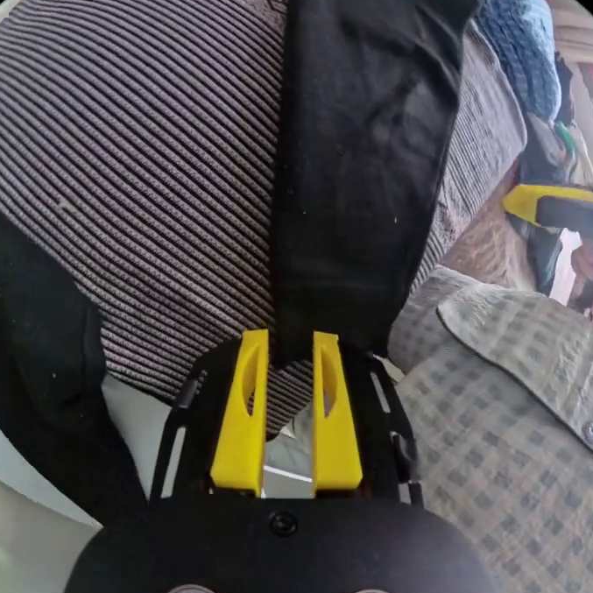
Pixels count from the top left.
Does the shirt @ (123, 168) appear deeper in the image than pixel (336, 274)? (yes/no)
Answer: No
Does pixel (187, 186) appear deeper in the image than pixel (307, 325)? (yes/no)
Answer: No
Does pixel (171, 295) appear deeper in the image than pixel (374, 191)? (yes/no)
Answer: No
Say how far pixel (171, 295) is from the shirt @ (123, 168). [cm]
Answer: 8.6 cm
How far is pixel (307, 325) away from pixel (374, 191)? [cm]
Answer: 11.6 cm
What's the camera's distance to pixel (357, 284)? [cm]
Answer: 19.7 cm
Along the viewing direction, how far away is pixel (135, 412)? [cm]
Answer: 16.1 cm
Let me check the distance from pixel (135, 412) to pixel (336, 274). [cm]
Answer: 19.8 cm
